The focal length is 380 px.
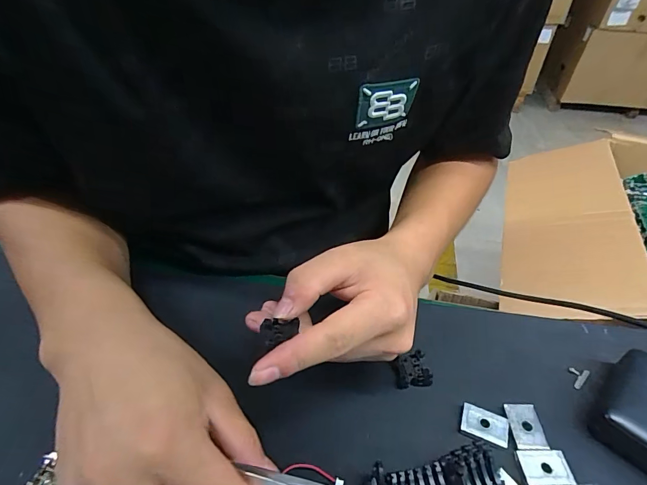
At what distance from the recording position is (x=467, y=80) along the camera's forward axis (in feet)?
0.911

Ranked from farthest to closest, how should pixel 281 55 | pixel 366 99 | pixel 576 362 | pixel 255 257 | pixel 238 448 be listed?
pixel 255 257 → pixel 576 362 → pixel 366 99 → pixel 281 55 → pixel 238 448

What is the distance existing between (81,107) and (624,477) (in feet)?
1.282

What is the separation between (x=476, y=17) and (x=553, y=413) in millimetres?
263

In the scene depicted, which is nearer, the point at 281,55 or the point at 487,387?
the point at 281,55

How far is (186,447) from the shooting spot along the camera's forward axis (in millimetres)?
164

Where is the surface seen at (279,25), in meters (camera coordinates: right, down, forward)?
(-0.025, -0.121, 0.211)

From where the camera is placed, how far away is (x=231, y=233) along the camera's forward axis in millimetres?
333

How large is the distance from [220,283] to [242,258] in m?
0.030

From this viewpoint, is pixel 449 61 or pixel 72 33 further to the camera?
pixel 449 61

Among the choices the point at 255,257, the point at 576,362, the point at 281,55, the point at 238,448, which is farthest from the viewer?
the point at 255,257

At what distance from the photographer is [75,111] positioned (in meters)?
0.224

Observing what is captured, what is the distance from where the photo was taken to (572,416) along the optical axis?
25.4cm

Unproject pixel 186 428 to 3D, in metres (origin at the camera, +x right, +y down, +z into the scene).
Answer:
(-0.061, 0.083, 0.168)

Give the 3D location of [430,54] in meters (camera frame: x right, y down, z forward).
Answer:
(0.070, -0.123, 0.248)

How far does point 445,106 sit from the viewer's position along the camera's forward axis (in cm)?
29.1

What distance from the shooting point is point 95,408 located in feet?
0.568

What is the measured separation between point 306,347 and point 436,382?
0.123 meters

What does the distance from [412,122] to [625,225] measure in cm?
48.2

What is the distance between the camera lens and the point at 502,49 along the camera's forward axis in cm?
27.1

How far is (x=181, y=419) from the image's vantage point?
0.170 metres

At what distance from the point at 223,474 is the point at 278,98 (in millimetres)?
205
